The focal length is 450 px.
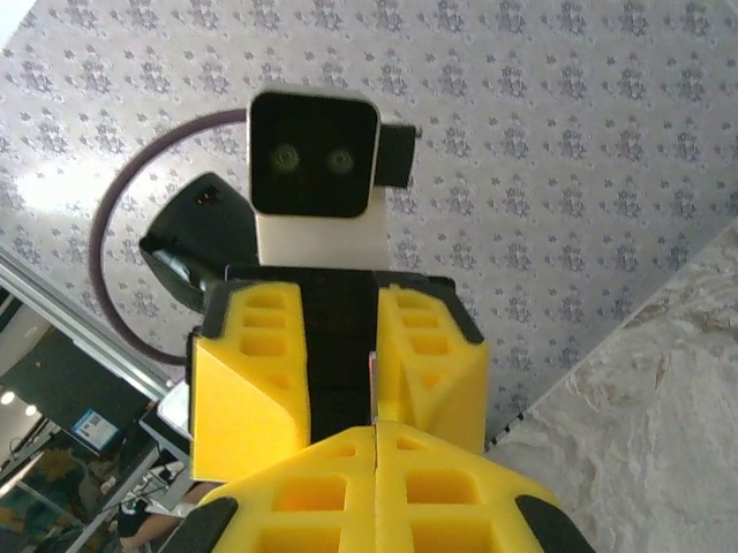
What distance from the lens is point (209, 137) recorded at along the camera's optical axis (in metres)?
0.68

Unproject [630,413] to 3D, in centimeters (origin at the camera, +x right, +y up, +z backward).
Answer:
(31.3, -16.4, -53.8)

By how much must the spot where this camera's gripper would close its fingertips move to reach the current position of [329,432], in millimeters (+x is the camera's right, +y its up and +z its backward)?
(-16, -21, -70)

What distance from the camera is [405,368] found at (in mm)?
106

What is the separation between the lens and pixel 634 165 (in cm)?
67.9

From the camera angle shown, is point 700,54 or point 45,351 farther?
point 45,351

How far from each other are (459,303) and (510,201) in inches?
23.32

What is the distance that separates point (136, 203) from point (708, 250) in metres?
0.85

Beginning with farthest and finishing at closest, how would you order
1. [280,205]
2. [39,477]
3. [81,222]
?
[39,477] > [81,222] > [280,205]

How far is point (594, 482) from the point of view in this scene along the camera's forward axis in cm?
51.0

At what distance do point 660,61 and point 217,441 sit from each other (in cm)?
79.0

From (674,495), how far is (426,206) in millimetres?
464

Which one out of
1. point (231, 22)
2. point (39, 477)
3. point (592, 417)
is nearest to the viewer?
point (592, 417)

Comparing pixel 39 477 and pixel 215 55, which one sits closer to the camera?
pixel 215 55

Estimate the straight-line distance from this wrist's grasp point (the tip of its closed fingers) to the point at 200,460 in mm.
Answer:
44

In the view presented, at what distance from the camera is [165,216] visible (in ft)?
0.73

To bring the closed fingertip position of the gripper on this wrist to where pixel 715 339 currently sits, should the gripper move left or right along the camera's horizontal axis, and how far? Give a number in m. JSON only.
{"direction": "right", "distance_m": 0.398}

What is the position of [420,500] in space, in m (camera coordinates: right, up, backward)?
(0.008, -0.036, -0.073)

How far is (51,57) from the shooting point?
65.2 cm

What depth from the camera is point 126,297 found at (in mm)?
736

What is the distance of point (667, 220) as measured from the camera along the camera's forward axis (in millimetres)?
698

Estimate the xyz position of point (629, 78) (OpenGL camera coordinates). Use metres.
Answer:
(0.378, 0.290, -0.651)

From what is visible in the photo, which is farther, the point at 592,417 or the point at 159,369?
the point at 159,369

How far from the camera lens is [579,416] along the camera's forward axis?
0.60 metres

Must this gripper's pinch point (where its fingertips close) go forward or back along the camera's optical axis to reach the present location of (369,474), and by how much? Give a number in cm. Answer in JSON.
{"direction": "back", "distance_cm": 2.3}

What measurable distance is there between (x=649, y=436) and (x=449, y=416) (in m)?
0.51

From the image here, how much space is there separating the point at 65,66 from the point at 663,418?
0.92 metres
